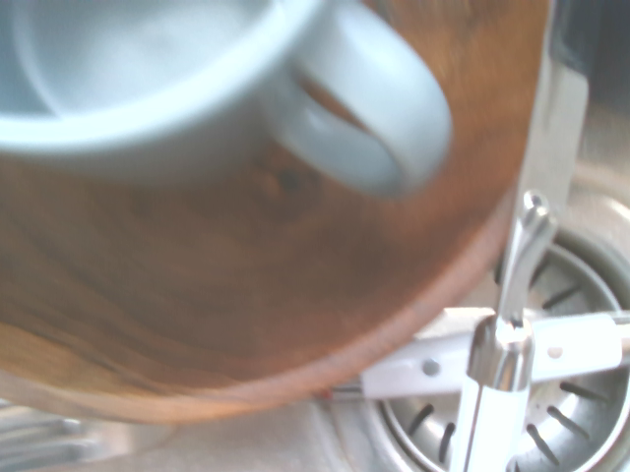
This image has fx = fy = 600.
Question: I need to know if point (268,401) is closer than 30 cm to the camera.
Answer: yes

Question: From the camera, how far is point (193,407)? Round it.
Answer: 12 cm

